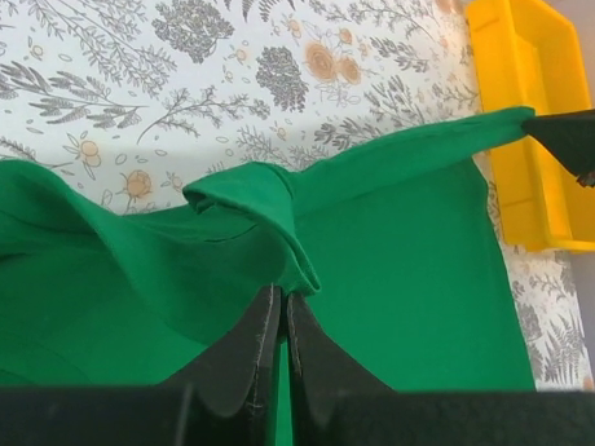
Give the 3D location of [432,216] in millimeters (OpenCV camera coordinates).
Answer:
(148, -7, 559)

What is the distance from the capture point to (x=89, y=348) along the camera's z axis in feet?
0.950

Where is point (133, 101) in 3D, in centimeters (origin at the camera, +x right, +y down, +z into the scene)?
(-11.4, -8.4, 35.1)

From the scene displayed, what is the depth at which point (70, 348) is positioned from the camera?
28.3cm

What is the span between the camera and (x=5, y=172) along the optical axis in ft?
0.791

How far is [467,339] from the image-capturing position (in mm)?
555

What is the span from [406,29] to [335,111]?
0.639ft

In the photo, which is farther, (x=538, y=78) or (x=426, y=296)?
(x=538, y=78)

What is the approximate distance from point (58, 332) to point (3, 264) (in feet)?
0.159

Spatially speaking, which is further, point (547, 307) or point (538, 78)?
point (538, 78)

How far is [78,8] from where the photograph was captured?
0.338 meters

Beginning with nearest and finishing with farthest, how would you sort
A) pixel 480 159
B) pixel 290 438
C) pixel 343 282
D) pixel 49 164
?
pixel 290 438
pixel 49 164
pixel 343 282
pixel 480 159

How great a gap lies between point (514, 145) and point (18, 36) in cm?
56.1

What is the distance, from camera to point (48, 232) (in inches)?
10.30

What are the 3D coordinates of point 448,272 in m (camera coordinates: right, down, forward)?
(0.164, 0.054, 0.556)

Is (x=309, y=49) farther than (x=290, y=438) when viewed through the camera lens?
Yes

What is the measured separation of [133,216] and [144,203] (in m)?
0.014

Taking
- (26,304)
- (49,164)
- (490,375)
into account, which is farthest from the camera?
(490,375)

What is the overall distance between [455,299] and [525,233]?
0.514 feet

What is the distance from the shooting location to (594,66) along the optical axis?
0.818 metres

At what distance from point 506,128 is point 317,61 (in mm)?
219

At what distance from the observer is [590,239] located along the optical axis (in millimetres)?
777

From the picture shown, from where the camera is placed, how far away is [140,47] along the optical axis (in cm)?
36.4
